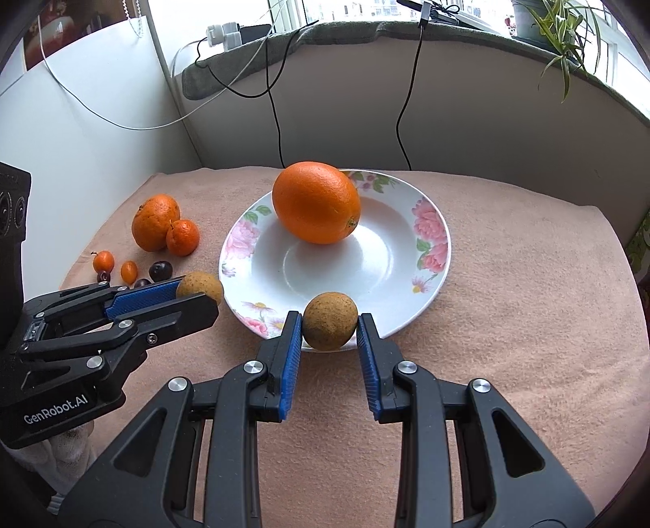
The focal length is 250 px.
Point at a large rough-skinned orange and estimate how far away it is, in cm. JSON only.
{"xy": [317, 202], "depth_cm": 17.7}
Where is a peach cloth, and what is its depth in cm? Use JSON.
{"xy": [536, 310], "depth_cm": 14.4}
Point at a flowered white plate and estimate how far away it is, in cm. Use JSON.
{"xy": [391, 265], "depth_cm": 19.1}
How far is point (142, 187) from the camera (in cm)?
40.4
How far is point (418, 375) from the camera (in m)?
0.073
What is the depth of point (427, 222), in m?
0.185
